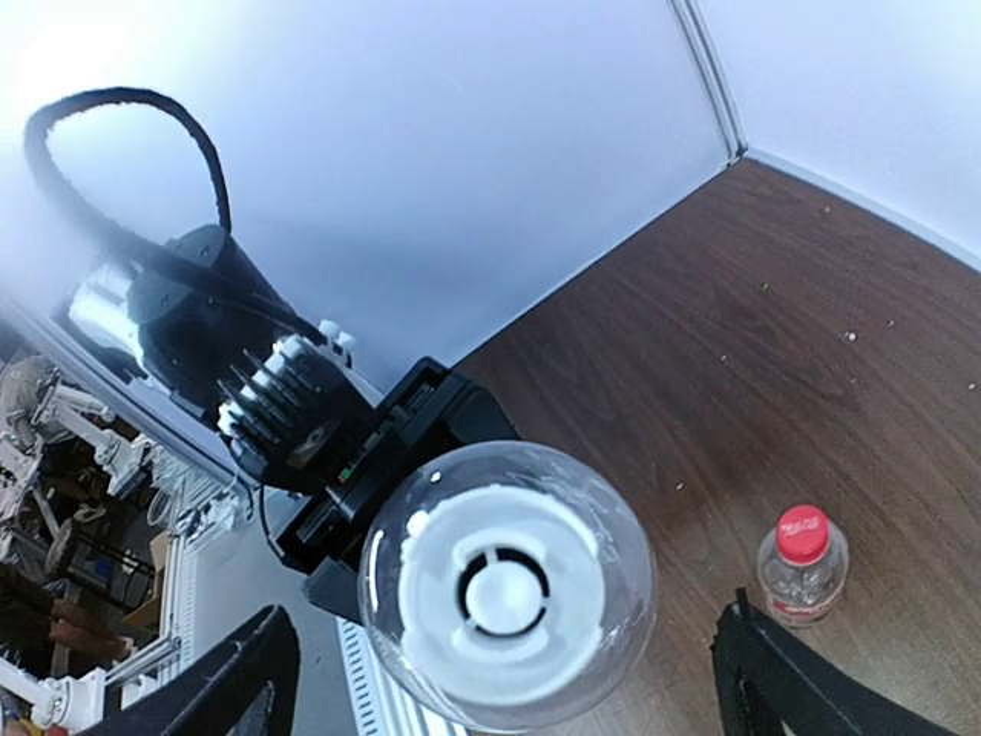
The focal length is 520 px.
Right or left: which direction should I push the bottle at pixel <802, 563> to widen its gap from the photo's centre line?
right
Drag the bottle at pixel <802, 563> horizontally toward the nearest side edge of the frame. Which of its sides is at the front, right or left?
right
